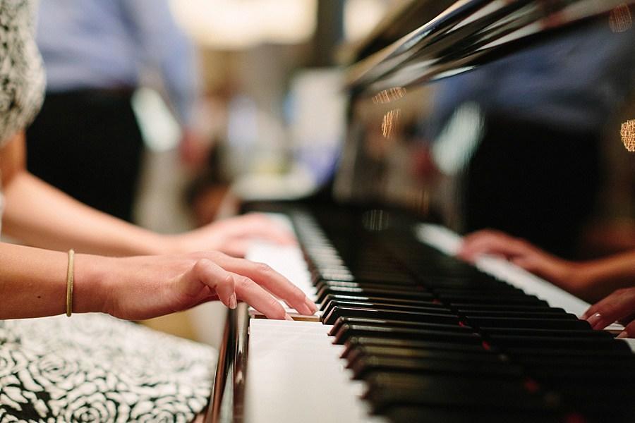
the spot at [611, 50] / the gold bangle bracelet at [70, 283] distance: 0.484 metres
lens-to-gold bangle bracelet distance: 0.737 metres
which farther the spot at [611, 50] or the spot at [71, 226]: the spot at [71, 226]
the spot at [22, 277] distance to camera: 0.730 metres
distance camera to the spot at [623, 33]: 0.715 metres
